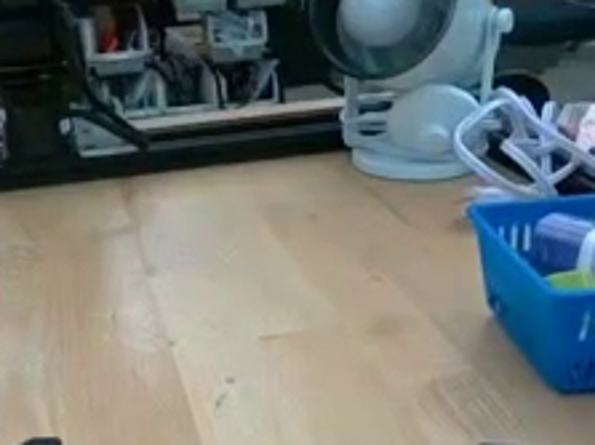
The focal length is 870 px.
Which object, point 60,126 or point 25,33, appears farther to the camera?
point 60,126

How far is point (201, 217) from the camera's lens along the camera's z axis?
636mm

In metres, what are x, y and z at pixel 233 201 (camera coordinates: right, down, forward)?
(-0.051, -0.016, 0.671)

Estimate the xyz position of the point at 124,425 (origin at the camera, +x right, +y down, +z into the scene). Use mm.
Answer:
(-80, 94, 387)

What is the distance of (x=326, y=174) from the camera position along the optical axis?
71.9 centimetres

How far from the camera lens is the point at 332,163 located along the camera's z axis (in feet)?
2.458

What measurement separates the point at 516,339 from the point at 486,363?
0.074 feet

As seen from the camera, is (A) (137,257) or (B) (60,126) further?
(B) (60,126)

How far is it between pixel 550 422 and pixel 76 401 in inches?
8.59

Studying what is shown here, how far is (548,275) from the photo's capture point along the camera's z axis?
1.369 ft

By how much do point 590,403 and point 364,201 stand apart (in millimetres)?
289

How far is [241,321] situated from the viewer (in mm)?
483

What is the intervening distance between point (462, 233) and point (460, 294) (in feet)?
0.308

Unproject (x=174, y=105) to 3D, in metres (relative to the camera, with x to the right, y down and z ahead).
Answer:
(-0.351, -0.325, 2.450)

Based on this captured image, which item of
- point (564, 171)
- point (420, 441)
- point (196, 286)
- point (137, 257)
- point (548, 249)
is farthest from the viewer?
point (564, 171)

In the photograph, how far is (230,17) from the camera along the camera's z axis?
2.331 m

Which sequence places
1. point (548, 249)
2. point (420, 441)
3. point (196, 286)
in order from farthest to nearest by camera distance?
point (196, 286), point (548, 249), point (420, 441)

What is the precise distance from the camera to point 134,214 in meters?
0.646

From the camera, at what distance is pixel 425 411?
39.7 cm

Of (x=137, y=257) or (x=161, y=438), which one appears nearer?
(x=161, y=438)

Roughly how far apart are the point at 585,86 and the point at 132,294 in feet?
12.149

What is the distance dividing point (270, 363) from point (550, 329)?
13.4 cm

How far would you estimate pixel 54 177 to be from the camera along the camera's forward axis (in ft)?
2.337
